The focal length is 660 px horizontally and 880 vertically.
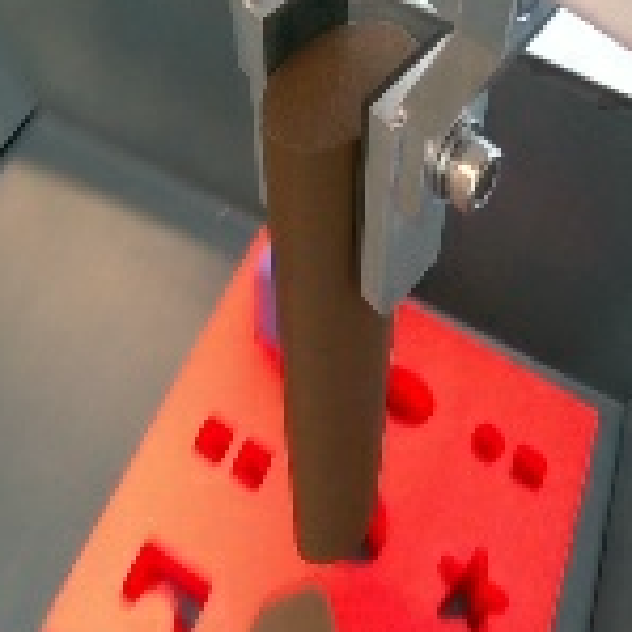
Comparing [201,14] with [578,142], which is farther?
[201,14]

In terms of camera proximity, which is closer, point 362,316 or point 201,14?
point 362,316

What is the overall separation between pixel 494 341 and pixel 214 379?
0.206 metres

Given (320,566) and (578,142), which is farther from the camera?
(578,142)

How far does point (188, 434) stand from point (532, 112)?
0.810 ft

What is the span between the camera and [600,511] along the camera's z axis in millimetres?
420

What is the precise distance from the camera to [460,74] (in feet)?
0.379

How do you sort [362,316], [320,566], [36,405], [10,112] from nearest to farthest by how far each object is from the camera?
[362,316]
[320,566]
[36,405]
[10,112]

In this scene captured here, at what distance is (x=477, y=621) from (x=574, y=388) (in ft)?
0.532

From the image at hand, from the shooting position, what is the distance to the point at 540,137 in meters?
0.401

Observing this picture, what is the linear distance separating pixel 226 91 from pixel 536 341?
255 mm

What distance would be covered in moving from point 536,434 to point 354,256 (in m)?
0.278

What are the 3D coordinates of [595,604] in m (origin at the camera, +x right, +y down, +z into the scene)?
(0.167, 0.130, 0.390)

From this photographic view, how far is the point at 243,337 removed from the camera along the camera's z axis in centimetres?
40.5

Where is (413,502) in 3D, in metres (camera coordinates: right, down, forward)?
(0.054, 0.078, 0.364)

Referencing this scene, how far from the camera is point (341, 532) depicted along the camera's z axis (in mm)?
219

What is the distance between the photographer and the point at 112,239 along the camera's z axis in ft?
1.629

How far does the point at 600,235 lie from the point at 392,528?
19.1 cm

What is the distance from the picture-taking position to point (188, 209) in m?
0.513

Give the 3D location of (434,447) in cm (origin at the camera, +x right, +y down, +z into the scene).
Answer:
(6.8, 5.7, 38.0)

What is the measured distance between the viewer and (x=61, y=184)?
518mm

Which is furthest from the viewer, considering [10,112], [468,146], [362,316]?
[10,112]

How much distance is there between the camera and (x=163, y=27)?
1.539 feet
